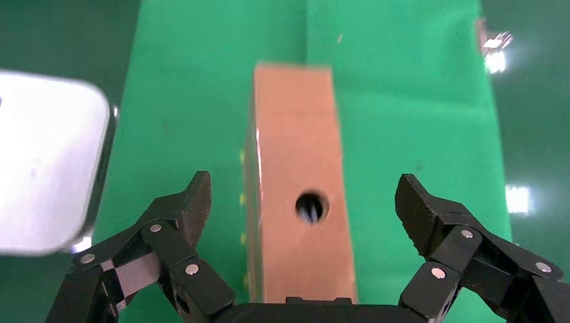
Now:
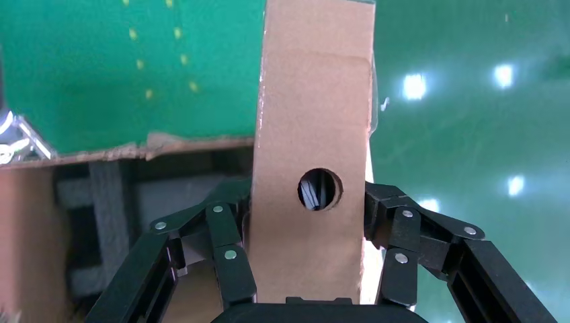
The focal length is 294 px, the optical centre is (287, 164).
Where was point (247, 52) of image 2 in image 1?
[382, 230]
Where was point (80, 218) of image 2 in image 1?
out of view
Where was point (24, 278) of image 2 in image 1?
out of view
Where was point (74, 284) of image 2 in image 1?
out of view
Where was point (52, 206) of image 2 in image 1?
out of view
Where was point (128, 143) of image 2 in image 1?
out of view
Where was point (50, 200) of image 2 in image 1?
out of view
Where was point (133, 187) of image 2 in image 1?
out of view
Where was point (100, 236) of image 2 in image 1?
out of view
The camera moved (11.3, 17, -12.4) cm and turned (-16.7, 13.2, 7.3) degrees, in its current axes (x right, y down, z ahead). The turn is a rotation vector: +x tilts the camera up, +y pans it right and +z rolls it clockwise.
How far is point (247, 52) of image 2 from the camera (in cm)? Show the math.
Same point in image 1: (382, 230)
Lens distortion: small
Corrected for the turn = (382, 230) rotated by (16.7, -13.2, -7.3) degrees = (312, 134)
Disparity in y = 134 - 52 = 82 px
Pixels from centre = 134 - 164 = -30 px
Depth = (focal length * move down - pixels from centre * move ahead) / disparity = (294 * 17 - (-30) * (-12.4)) / 82 = (4998 - 372) / 82 = 4626 / 82 = 56.4 cm
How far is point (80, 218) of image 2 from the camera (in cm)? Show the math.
Same point in image 1: out of view, so can't triangulate
Depth by eye ≈ 43.2 cm
